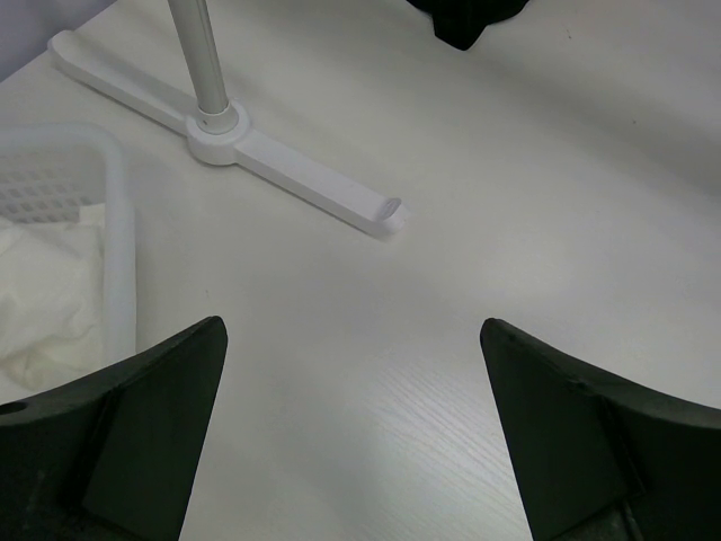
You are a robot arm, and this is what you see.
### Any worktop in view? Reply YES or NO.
YES.

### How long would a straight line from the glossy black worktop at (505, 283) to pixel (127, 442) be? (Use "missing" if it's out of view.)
missing

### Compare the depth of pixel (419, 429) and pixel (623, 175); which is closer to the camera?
It looks like pixel (419, 429) is nearer.

